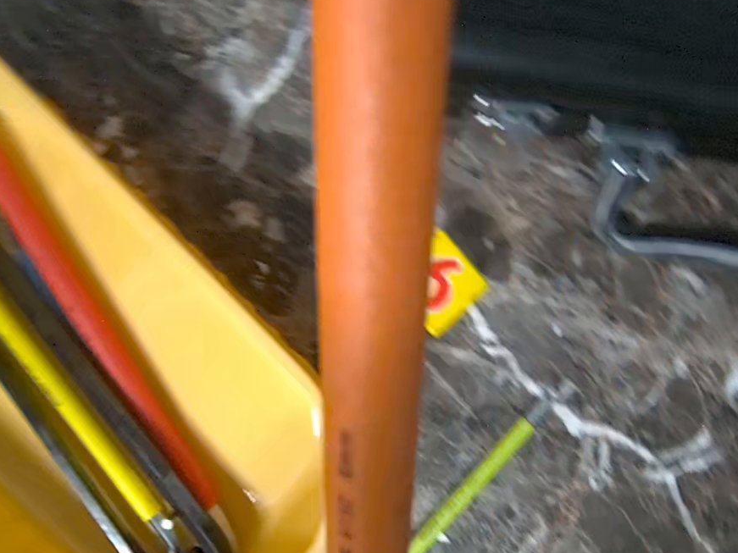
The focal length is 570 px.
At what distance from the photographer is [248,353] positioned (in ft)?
0.821

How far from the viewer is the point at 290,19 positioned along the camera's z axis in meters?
0.250

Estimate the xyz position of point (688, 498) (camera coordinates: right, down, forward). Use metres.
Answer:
(0.141, 0.092, 0.246)

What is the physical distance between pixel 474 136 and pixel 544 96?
0.195 ft

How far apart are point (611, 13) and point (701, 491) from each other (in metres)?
0.188

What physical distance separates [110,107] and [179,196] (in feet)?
0.151

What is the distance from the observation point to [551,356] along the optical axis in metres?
0.247

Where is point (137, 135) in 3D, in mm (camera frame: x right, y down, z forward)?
(-101, -56, 256)

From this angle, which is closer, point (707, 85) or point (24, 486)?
point (707, 85)

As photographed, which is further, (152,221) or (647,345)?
(647,345)

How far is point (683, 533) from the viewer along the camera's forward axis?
0.246 meters

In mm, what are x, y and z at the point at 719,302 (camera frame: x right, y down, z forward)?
(146, 12, 243)

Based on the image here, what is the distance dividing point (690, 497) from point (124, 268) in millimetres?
268

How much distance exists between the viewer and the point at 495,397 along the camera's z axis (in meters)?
0.249

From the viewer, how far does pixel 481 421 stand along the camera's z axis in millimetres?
250

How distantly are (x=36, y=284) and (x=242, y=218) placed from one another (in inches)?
3.59

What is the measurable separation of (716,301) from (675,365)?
29 millimetres

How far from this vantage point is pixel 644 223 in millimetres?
243

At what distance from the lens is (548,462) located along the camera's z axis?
249 mm

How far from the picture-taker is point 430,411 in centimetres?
25.1

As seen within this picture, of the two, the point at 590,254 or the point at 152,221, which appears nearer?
the point at 152,221
